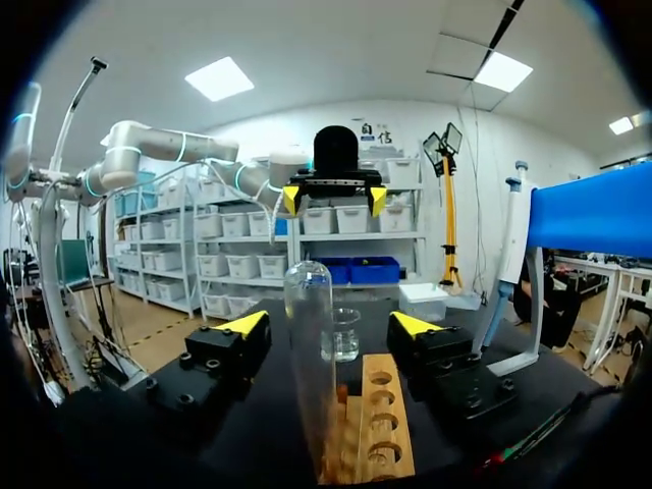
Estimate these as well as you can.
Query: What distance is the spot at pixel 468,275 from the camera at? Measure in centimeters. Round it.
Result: Looks like 212 cm.
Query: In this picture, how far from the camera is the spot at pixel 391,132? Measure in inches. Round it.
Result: Maybe 87 in.
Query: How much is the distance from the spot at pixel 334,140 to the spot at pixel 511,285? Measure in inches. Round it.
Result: They're about 12 in apart.
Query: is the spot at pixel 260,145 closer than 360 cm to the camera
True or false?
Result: True.
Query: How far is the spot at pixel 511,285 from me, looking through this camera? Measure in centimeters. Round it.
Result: About 17 cm.
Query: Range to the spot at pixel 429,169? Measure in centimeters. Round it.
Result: Around 212 cm.
